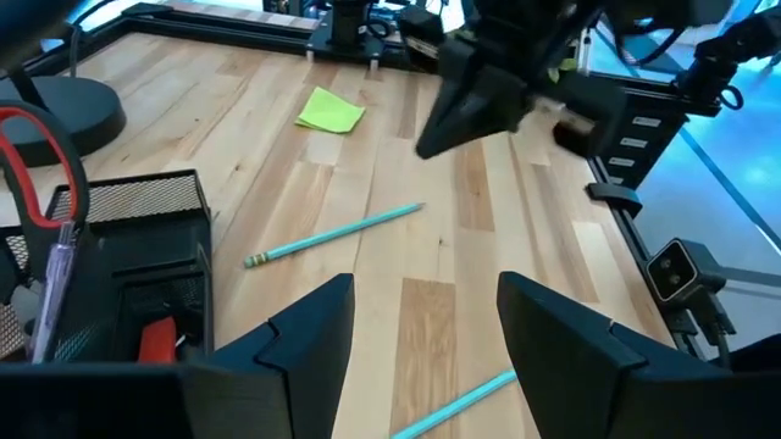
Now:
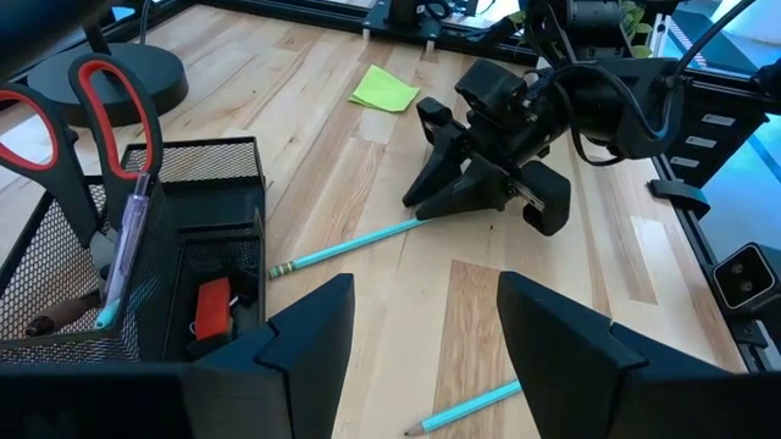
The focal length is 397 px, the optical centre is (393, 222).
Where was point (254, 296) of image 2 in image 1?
[201, 334]
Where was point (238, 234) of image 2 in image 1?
[181, 272]
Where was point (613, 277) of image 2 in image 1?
[557, 280]
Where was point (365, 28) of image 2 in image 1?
[308, 50]
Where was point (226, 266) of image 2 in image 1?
[170, 305]
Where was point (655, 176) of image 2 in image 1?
[592, 179]
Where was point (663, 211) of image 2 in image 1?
[600, 213]
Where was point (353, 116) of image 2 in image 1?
[299, 139]
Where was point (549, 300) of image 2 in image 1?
on the gripper
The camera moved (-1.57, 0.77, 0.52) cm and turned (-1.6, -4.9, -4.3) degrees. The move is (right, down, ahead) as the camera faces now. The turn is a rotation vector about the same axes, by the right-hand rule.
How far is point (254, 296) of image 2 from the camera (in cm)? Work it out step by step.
Same point in image 1: (201, 334)
Lens distortion: small
With the camera's turn undone = (201, 334) rotated by (1.6, 4.9, 4.3) degrees = (235, 305)
Disparity in x = 235 − 254 = -19 px
Pixels from centre = 235 − 393 = -158 px
Depth = (focal length × move right − pixels from centre × move ahead) ÷ disparity = (397 × (-1.57) − (-158) × 0.52) ÷ (-19) = (-623.29 − (-82.16)) ÷ (-19) = -541.13 ÷ (-19) = 28.5 cm
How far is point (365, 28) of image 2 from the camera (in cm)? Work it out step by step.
Same point in image 1: (308, 50)
Lens distortion: small
With the camera's turn undone = (308, 50) rotated by (1.6, 4.9, 4.3) degrees = (356, 34)
Disparity in x = 356 − 365 = -9 px, too small to triangulate
Depth ≈ 64.6 cm
